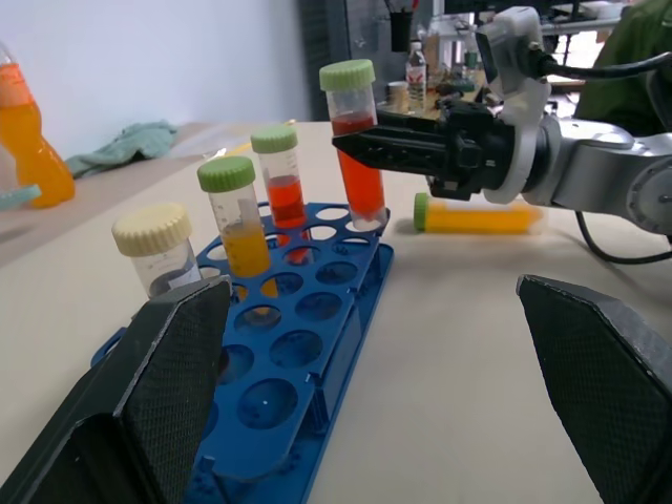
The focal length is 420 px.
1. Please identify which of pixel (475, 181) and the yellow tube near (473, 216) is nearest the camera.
Of pixel (475, 181) and the yellow tube near (473, 216), the one in front from the camera's view is pixel (475, 181).
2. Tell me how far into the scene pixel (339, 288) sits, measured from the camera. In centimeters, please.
Looking through the camera, pixel (339, 288) is about 25.3 cm away.
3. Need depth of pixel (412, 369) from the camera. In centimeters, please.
The z-distance from the camera to pixel (412, 369) is 25.1 cm.
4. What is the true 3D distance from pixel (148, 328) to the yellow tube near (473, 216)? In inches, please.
A string stretched from pixel (148, 328) to the yellow tube near (473, 216) would measure 13.7 in.
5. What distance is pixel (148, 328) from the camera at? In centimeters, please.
The camera sees pixel (148, 328) at a depth of 6.9 cm.
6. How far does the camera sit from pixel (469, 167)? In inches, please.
In this image, the depth of pixel (469, 167) is roughly 10.4 in.
